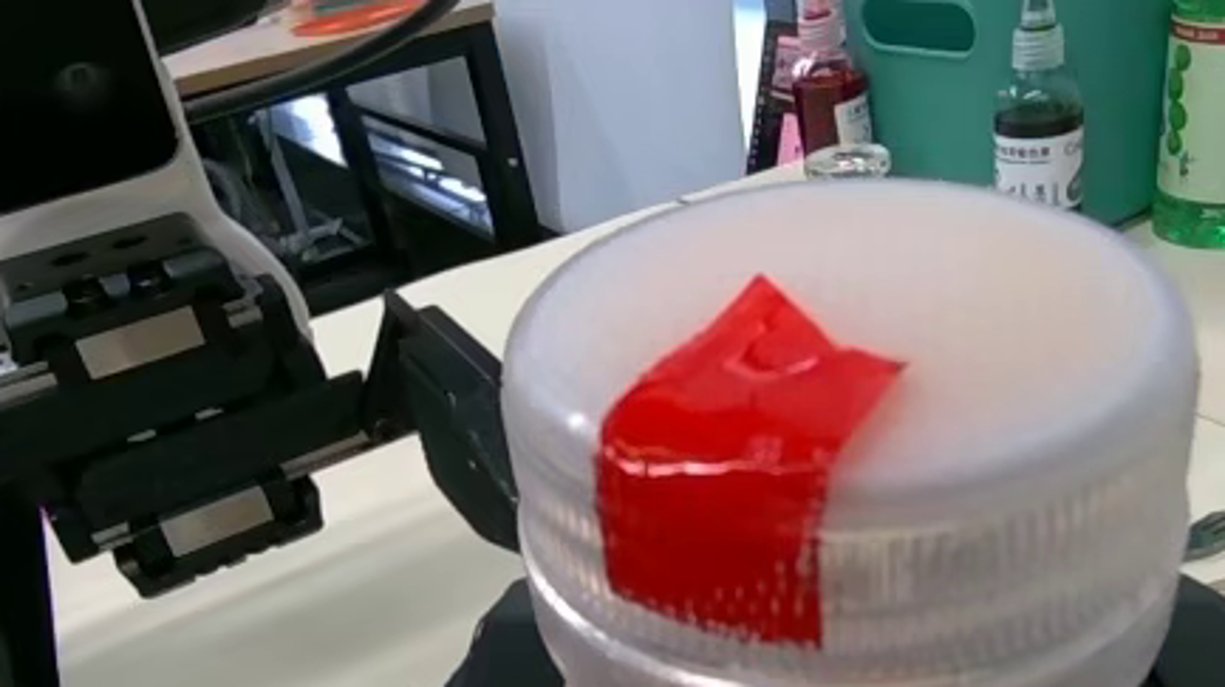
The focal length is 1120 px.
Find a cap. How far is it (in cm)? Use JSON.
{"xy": [847, 428], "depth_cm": 5.5}
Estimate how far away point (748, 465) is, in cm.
5.3
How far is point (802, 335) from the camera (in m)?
0.061
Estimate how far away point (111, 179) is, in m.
0.179
